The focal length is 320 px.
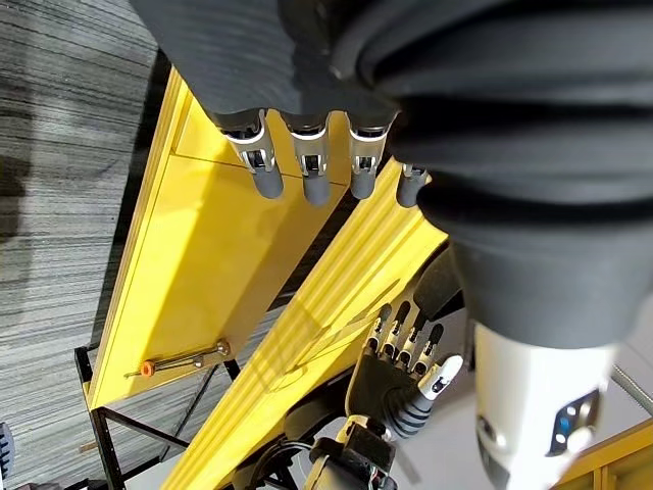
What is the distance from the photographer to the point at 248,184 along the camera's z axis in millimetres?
573

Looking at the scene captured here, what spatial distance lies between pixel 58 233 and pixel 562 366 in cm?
82.6

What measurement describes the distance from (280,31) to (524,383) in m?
0.09

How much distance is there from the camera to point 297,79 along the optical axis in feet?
0.26

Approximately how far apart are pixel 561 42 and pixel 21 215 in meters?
0.80

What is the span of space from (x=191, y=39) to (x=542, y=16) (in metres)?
0.06

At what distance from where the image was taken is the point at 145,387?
891mm

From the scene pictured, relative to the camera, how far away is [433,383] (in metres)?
0.26

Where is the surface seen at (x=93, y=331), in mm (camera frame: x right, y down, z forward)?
(-654, 189, 869)

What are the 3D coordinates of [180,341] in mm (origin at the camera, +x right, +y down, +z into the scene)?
(-399, 205, 825)

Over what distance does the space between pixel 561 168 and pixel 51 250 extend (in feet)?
2.82

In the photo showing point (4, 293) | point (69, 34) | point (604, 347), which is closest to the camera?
point (604, 347)

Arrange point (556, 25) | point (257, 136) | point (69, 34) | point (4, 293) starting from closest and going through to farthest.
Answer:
point (556, 25)
point (257, 136)
point (69, 34)
point (4, 293)

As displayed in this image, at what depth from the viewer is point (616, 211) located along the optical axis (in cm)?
4.7

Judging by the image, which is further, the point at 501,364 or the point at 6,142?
the point at 6,142

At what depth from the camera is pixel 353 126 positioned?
12.6 cm

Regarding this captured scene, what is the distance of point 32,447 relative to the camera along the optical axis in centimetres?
106.7

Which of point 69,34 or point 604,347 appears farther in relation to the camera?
point 69,34

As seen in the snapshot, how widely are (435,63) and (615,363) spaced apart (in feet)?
3.18

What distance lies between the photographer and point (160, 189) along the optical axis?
1.587ft

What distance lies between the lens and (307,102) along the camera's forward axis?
87 millimetres

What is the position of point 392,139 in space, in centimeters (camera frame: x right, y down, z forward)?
(1.2, -2.6, 7.0)

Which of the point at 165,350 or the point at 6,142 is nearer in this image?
the point at 6,142
